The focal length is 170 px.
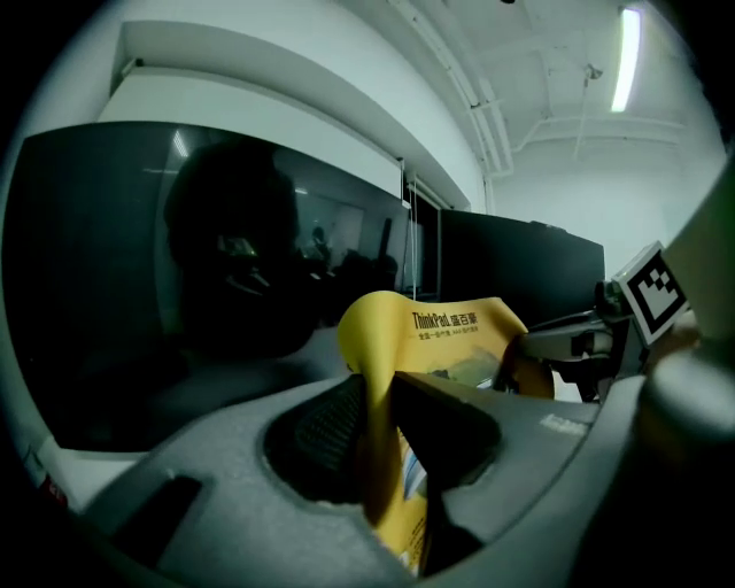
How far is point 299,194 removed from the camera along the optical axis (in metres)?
0.179

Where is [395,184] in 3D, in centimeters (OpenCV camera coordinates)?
(12.9, -56.5, 82.2)

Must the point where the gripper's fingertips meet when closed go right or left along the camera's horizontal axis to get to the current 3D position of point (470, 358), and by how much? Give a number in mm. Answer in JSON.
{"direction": "right", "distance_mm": 89}

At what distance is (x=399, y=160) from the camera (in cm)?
83.8

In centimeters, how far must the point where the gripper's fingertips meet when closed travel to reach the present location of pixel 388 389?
1.4

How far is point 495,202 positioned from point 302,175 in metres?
3.068

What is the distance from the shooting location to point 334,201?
21.3cm

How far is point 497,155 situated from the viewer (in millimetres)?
1604

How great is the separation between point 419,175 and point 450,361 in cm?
119.8

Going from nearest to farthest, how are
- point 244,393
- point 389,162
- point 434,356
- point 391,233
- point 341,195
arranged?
point 434,356 → point 244,393 → point 341,195 → point 391,233 → point 389,162

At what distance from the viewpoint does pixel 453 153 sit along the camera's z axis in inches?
42.72

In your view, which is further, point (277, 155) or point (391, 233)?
point (391, 233)

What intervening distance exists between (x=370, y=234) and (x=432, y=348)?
191 mm

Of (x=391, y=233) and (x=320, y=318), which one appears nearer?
(x=320, y=318)

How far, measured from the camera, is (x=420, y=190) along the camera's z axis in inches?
42.22

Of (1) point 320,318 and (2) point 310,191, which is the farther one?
(1) point 320,318

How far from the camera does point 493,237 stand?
274 mm

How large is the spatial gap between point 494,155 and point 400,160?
1.936 m

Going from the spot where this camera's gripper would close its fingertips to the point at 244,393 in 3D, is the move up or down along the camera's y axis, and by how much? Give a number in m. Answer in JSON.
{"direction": "down", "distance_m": 0.070}

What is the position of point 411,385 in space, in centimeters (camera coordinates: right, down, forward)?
(2.2, 5.1, 8.6)

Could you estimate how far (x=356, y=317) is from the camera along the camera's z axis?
12.3cm

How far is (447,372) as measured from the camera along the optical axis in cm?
14.0

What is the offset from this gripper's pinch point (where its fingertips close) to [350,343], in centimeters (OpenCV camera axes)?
(-2.3, -1.6, 1.1)

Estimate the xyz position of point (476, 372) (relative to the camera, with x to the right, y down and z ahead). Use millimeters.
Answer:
(103, 80, 146)

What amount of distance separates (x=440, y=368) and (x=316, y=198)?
0.232 meters

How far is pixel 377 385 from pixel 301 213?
19.4 cm

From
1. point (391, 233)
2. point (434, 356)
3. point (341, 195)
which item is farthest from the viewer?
point (391, 233)
